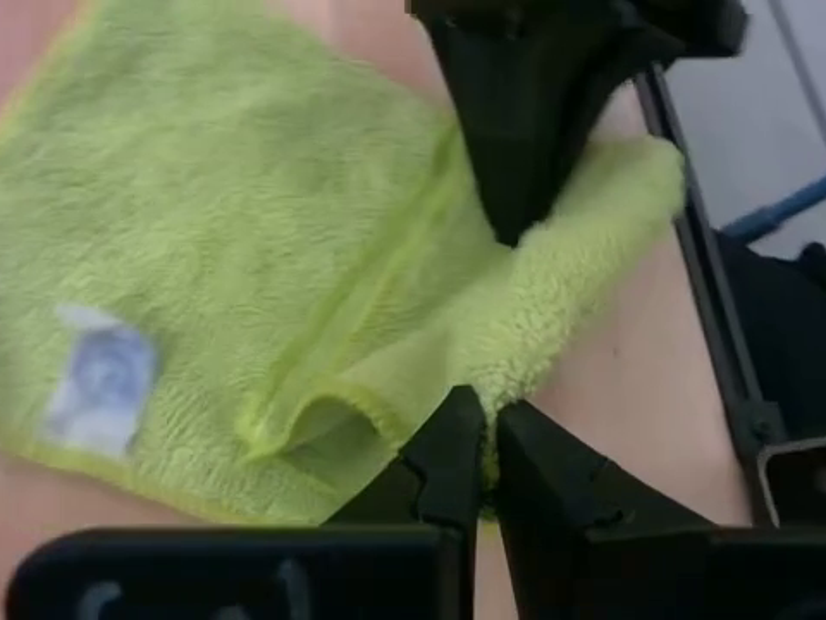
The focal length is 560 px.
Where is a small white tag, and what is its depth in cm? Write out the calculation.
Pixel: (97, 403)
Opposite edges: (93, 449), (109, 316)
Size in the image = √((109 − 93)² + (449 − 316)²) = 134 px
Physical size ≈ 3.1 cm
Distance from the camera = focal length × physical size / size in the image = 560 × 3.1 / 134 = 13.0 cm
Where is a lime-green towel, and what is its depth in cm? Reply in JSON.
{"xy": [212, 188], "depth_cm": 15.2}
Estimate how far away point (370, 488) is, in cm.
6.7
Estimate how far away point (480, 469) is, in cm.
7.9
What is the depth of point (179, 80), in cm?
15.7
